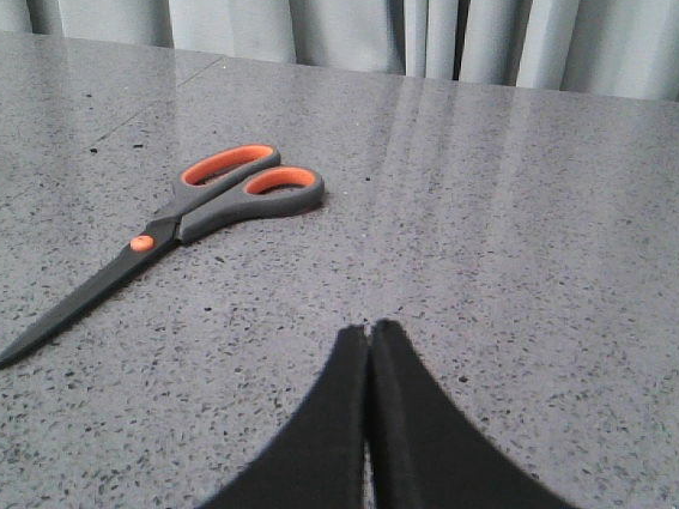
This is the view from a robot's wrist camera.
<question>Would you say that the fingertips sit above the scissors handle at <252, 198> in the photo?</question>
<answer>No.</answer>
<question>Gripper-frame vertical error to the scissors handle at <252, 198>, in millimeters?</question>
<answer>Shift 34 millimeters down.</answer>
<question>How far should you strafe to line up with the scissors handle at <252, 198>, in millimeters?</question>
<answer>Just about 62 millimeters left.</answer>
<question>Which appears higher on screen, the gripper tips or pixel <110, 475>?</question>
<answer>In the image, the gripper tips appear higher than pixel <110, 475>.</answer>
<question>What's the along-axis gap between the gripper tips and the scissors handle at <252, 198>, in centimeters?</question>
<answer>Looks like 19.8 centimeters.</answer>
